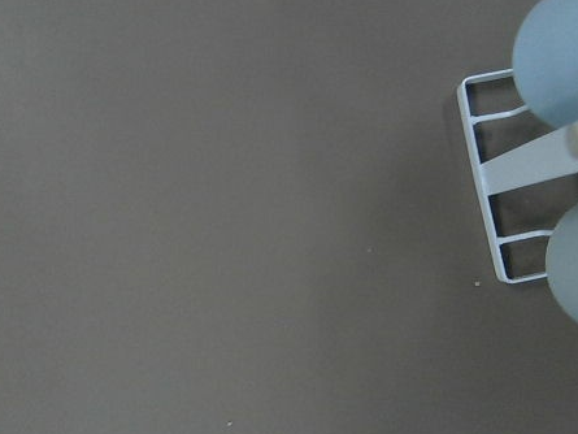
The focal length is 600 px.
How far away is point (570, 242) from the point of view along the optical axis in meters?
0.280

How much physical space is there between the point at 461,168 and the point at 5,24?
31.4 centimetres

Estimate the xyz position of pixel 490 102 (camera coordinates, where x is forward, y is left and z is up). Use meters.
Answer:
(0.392, -0.128, 0.073)

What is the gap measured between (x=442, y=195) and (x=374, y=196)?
0.043 meters

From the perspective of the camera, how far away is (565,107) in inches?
11.13

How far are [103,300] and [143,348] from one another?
4.1 cm

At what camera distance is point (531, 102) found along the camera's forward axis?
1.010 ft

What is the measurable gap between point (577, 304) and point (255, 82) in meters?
0.233

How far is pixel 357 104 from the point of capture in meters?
0.394

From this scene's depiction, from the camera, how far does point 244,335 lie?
388 millimetres

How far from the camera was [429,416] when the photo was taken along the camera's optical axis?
381mm

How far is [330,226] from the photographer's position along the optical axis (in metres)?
0.390

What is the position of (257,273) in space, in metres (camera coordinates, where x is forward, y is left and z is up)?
(0.390, 0.020, -0.037)

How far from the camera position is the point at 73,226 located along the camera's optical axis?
15.57 inches

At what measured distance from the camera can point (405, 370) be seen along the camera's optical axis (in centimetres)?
38.3

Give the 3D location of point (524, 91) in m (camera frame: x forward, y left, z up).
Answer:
(0.309, -0.118, 0.063)

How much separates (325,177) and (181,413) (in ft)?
0.590

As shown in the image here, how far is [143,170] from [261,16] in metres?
0.127
